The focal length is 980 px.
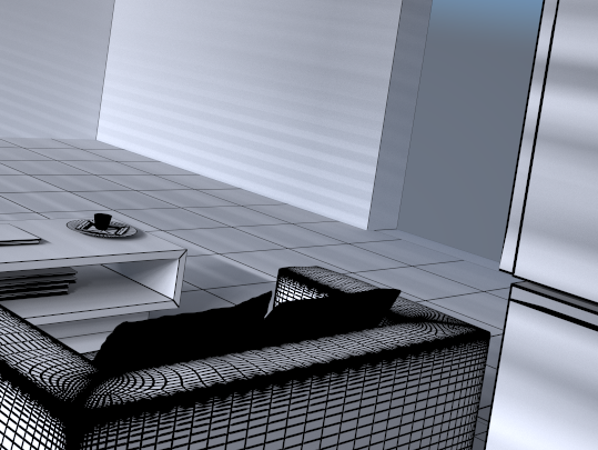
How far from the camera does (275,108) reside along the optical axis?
8.41 meters

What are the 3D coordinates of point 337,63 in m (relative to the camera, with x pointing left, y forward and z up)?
(-0.31, 7.86, 1.30)

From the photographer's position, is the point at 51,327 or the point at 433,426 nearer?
the point at 433,426

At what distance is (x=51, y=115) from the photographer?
996 centimetres

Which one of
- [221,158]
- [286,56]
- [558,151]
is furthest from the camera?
[221,158]

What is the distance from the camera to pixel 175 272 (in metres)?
4.66

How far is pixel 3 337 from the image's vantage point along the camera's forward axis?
2730mm

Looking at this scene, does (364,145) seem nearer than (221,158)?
Yes

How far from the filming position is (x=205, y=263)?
19.7 ft

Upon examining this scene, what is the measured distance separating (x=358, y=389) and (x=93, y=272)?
2297mm

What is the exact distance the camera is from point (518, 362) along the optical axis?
1335mm

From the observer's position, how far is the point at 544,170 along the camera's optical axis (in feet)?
4.23

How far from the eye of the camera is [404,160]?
7821mm

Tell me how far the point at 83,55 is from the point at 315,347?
7.65m

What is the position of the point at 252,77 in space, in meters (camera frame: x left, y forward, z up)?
(0.41, 8.61, 1.31)

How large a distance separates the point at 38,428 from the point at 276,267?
12.4 ft

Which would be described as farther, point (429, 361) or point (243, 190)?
point (243, 190)

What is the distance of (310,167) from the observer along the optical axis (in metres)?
8.13

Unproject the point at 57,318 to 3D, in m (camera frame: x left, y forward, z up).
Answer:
(1.01, 4.26, -0.38)

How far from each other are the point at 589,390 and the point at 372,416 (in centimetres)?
185

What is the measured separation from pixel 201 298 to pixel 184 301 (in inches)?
5.0

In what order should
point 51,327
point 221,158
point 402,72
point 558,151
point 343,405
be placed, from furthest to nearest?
point 221,158 > point 402,72 > point 51,327 > point 343,405 > point 558,151

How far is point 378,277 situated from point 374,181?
1.50 m
